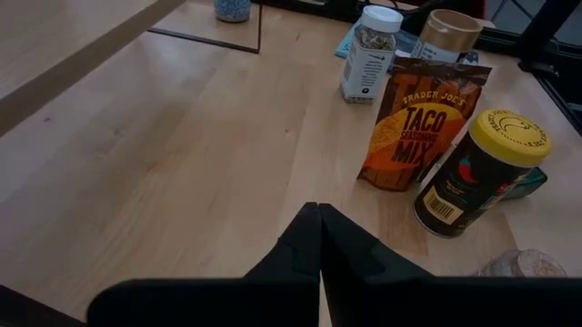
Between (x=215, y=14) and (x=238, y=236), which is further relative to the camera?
(x=215, y=14)

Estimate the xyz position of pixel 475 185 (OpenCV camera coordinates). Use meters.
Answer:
(0.134, 0.014, 0.216)

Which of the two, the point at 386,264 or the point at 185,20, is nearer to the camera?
the point at 386,264

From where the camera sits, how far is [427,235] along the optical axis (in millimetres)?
262

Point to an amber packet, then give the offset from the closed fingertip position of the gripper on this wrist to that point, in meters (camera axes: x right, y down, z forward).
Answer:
(423, 136), offset (0.100, -0.044, 0.140)

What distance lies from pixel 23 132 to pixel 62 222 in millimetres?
124

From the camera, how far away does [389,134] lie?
253 mm

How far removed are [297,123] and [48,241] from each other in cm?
25.0

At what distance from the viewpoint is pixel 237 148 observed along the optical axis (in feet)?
0.997

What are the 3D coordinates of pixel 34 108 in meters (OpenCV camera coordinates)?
(-0.099, -0.022, 0.111)

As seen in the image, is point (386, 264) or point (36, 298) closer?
point (386, 264)

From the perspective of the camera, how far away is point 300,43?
0.484 metres

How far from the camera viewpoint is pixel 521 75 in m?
0.512

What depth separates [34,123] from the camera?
11.42 inches

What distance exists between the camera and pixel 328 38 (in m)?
0.509

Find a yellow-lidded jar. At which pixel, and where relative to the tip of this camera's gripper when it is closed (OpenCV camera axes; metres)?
(482,173), offset (0.124, -0.014, 0.097)

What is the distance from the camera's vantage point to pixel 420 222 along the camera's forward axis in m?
0.270

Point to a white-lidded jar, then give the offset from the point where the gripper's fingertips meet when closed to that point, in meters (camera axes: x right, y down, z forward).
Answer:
(372, 54), offset (0.080, -0.146, 0.224)

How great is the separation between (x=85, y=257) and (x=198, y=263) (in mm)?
80
